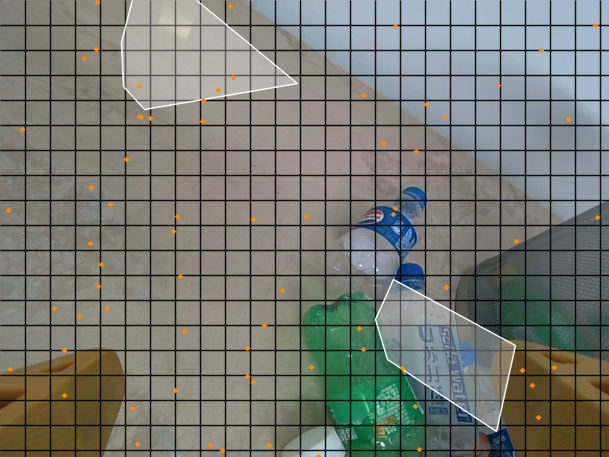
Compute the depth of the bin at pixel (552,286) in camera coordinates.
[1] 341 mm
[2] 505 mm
1
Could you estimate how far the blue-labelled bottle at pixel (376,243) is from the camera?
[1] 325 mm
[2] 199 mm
1
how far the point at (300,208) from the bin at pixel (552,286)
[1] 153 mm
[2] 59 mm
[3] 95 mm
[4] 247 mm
4
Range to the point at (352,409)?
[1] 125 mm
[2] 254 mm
2
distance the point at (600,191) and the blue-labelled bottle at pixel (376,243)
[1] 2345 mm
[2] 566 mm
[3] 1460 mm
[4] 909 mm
2
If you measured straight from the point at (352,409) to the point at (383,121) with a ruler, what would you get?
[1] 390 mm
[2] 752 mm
1
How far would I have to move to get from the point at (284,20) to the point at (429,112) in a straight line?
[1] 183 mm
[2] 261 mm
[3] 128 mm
2
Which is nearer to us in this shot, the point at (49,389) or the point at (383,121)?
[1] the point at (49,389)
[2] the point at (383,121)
1
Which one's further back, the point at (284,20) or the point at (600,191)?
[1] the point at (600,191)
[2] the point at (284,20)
1
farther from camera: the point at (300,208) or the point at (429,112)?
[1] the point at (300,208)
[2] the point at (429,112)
2
